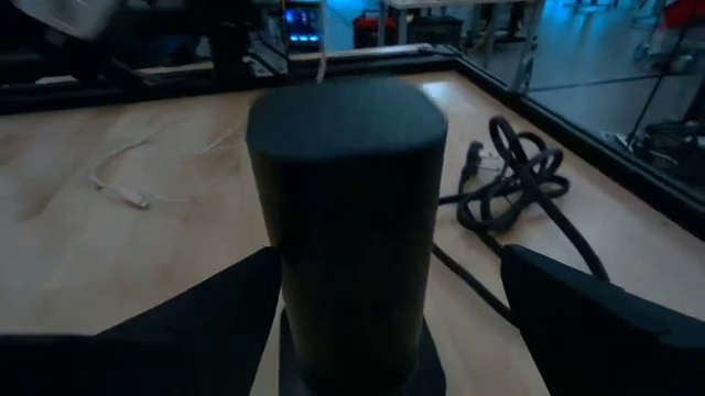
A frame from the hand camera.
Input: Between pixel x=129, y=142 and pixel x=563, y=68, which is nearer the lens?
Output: Pixel x=129, y=142.
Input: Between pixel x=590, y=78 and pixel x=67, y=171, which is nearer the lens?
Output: Pixel x=67, y=171.
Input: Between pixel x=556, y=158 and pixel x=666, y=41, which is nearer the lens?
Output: Pixel x=556, y=158.
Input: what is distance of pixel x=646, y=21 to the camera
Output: 3.94 m.
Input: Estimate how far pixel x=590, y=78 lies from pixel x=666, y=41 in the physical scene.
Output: 1.17 m.
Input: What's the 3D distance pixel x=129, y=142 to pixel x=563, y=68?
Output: 4.03 m.
